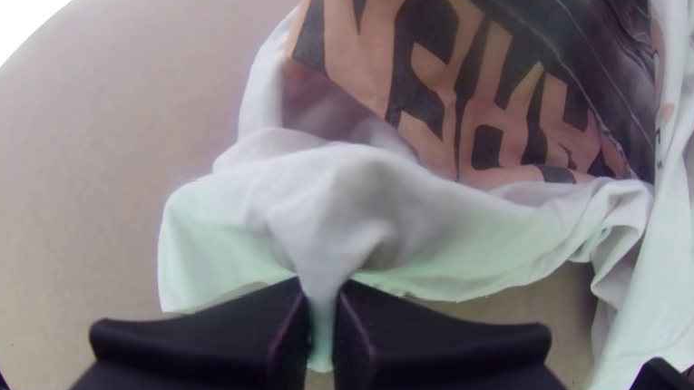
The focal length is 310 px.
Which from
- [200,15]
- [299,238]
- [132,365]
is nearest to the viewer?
[132,365]

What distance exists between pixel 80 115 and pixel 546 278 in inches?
11.62

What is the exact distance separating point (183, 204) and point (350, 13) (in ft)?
0.292

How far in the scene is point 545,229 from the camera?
3.99 inches

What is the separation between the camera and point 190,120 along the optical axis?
0.145m

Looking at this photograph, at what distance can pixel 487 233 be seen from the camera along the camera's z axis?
92 millimetres

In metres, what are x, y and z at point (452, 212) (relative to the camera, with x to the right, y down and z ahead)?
(0.030, 0.005, 0.085)

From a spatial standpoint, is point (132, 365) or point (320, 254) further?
point (320, 254)

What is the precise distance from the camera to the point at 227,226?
0.085 meters

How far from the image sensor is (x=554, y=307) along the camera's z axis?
0.485 feet

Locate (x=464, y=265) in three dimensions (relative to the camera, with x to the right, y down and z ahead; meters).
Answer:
(0.038, 0.023, 0.095)

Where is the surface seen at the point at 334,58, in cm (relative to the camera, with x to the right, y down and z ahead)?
(-0.4, -4.7, 10.0)

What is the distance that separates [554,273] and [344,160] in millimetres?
154

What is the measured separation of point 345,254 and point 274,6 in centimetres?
17.0

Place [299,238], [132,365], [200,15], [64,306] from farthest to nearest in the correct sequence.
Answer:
[200,15] > [64,306] > [299,238] > [132,365]

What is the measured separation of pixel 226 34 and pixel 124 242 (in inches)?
5.20

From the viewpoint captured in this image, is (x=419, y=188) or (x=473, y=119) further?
(x=473, y=119)

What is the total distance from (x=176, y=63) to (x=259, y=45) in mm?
50

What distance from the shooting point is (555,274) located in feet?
0.496

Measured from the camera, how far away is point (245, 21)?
16.4 centimetres

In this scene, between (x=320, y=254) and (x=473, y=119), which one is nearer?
(x=320, y=254)

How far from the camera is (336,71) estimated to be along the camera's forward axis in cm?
10.1

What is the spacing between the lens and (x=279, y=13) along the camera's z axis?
16.9cm
